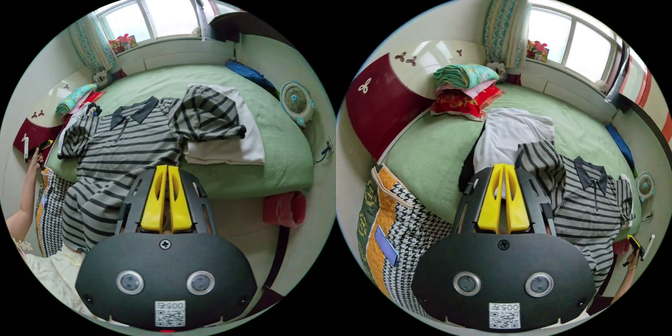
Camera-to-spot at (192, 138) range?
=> 8.9 inches
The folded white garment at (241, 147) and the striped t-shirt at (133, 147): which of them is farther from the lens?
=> the striped t-shirt
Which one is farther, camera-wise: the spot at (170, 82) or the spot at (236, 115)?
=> the spot at (170, 82)
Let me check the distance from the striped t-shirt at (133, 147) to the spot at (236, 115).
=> 14.0 inches
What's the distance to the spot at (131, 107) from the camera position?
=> 17.5 inches
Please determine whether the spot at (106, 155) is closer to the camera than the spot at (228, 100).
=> no
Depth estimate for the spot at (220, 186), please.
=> 9.7 inches
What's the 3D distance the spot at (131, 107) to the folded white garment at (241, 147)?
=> 20.8 inches
